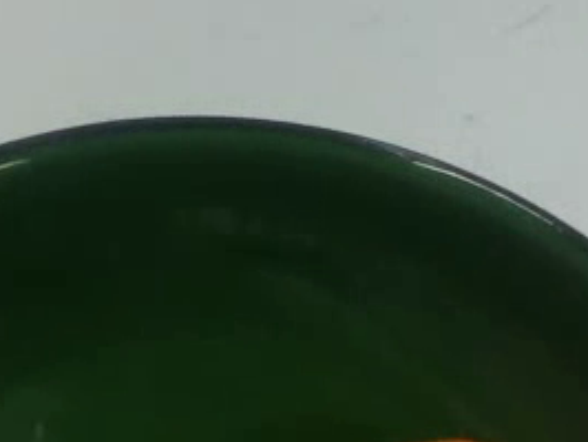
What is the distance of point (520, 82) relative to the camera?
1.034 ft

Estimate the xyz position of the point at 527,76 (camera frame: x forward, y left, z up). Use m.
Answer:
(0.316, -0.052, 0.032)

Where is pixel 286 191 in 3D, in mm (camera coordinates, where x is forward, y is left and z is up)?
(265, 2, 6)

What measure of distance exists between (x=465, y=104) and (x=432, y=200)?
5.7 centimetres

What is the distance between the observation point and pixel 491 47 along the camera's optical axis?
321mm

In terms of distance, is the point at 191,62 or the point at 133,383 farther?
the point at 191,62

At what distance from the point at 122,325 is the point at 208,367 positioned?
1.9 centimetres

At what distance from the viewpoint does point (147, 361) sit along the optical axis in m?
0.265

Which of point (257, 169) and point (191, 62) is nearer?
point (257, 169)

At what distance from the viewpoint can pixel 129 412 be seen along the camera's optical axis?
261 mm

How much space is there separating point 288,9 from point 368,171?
0.255 ft

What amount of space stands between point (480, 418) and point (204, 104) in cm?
10.0

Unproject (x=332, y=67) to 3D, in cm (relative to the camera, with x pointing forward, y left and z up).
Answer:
(31.7, -0.9, 3.5)

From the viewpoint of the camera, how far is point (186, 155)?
0.263 metres

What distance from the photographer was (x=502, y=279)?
260mm

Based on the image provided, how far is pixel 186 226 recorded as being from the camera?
0.877 feet

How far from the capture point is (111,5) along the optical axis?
0.327 meters

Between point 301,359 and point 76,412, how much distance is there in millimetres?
46

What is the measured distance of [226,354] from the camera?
0.266m

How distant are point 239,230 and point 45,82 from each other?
75mm
